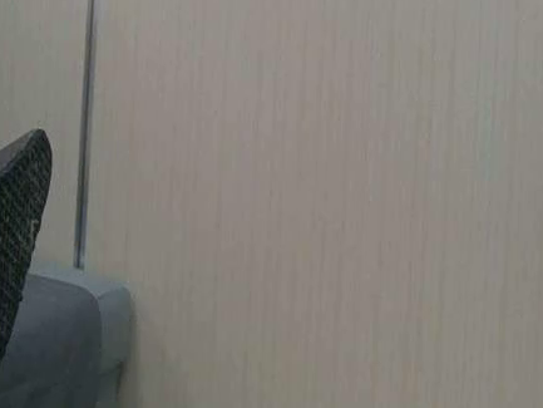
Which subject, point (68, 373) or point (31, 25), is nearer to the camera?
point (68, 373)

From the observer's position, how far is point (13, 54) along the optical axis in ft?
3.90

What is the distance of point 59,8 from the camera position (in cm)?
115.1

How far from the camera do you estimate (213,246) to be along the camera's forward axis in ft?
3.52

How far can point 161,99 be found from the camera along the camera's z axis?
1.09 metres

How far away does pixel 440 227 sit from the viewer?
3.129ft

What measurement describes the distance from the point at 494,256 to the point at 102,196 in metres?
0.68

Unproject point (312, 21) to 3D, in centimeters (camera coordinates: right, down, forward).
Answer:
(6.8, -22.6, 100.1)

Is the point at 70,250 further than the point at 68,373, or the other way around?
the point at 70,250

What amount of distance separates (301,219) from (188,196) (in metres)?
0.21

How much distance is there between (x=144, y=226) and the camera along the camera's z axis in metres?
1.11

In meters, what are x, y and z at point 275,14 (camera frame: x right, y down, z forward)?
(0.006, -0.240, 1.020)

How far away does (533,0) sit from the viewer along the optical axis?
89.6 cm

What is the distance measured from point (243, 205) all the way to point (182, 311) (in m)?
0.18

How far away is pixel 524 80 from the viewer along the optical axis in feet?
2.97

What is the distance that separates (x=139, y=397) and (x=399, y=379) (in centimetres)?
46.5

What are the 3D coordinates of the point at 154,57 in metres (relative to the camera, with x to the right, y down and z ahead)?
(-0.212, -0.200, 1.094)

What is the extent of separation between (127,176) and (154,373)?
0.27 m

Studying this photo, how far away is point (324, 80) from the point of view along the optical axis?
3.279ft

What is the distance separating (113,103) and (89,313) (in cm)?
30.8
